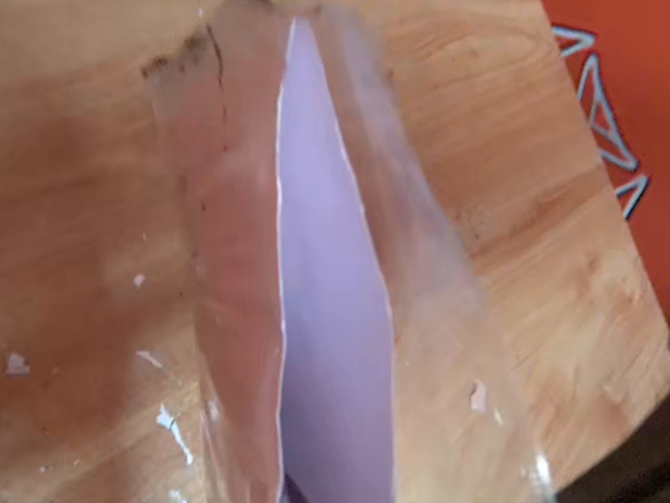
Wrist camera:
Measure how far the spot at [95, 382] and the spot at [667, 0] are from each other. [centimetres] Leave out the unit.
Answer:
59.6
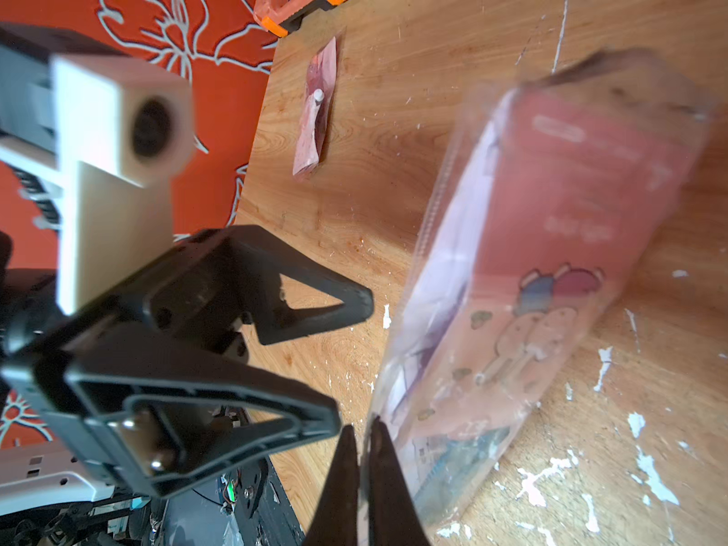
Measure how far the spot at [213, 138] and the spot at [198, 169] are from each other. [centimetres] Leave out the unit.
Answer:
6.7
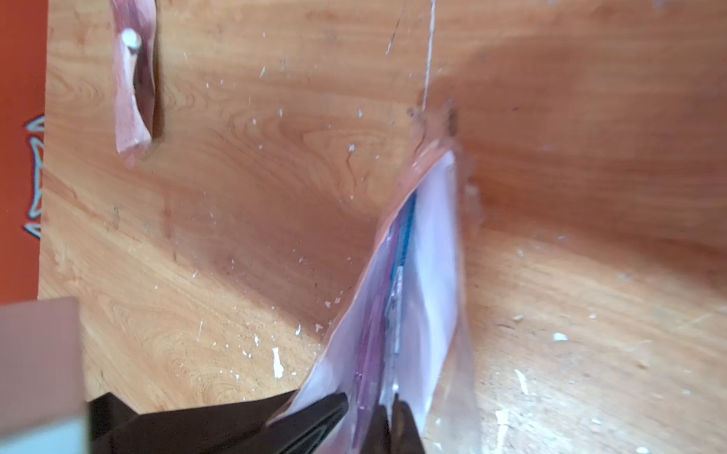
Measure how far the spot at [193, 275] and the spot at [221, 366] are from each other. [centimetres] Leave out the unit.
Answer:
7.4
